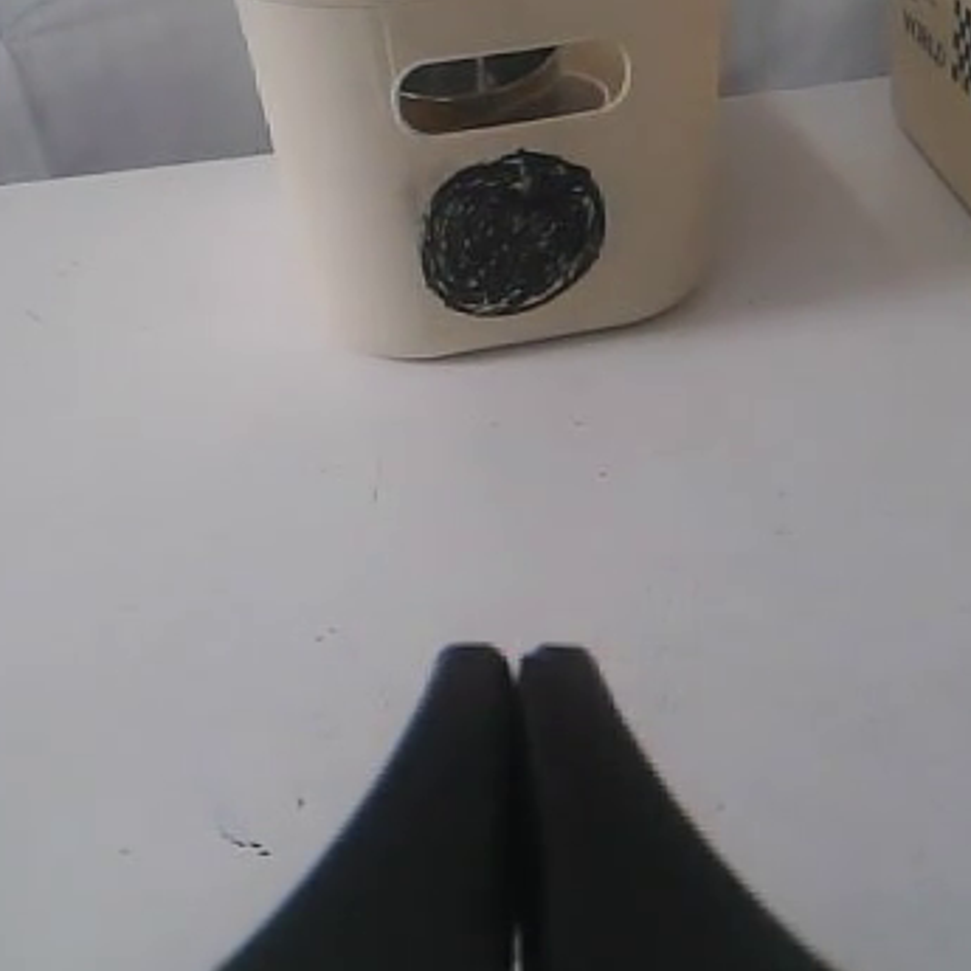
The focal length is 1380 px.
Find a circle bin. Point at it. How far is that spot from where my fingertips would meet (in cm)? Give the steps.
Where the fingertips would meet: at (515, 745), depth ≈ 12.0 cm
Circle bin: at (485, 226), depth ≈ 48.7 cm
Ahead = object depth - fingertip depth = 48.7 - 12.0 = 36.7 cm
Right of the fingertips ≈ -0.5 cm
Down from the fingertips ≈ -8.5 cm
Distance = sqrt(ahead^2 + right^2 + down^2) = sqrt(36.7^2 + (-0.5)^2 + (-8.5)^2) = 37.7 cm
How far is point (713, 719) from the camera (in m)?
0.359
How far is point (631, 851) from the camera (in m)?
0.083
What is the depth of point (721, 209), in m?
0.616
